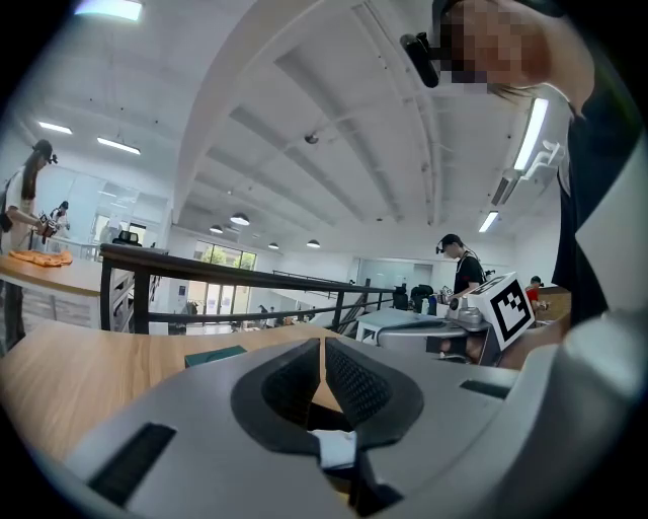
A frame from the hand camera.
What depth does the camera see the box at pixel (215,356) at in feet? Roughly is fine.
Answer: 1
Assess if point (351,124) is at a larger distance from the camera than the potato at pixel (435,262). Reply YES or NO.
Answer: potato not visible
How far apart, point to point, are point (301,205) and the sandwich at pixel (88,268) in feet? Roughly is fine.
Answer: no sandwich in view
